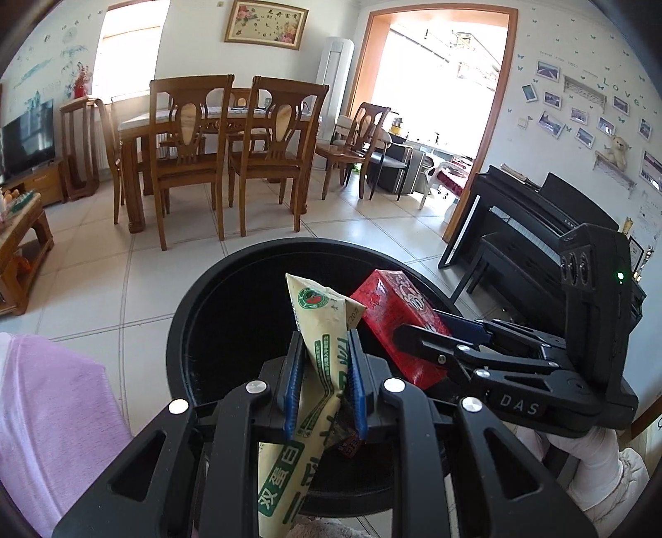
<question>What's the distance from my viewpoint to pixel [267, 280], in metres? Just the number.</question>
<answer>0.279</answer>
<question>From this vantage point, how far off is pixel [293, 85], in metres? Just the number.</question>
<answer>1.052</answer>
<question>Do you think pixel [351, 75] or pixel [305, 352] is closer to the camera?</question>
<answer>pixel [305, 352]</answer>
<question>Tell which is farther away: pixel [148, 417] or pixel [511, 392].</question>
<answer>pixel [148, 417]</answer>
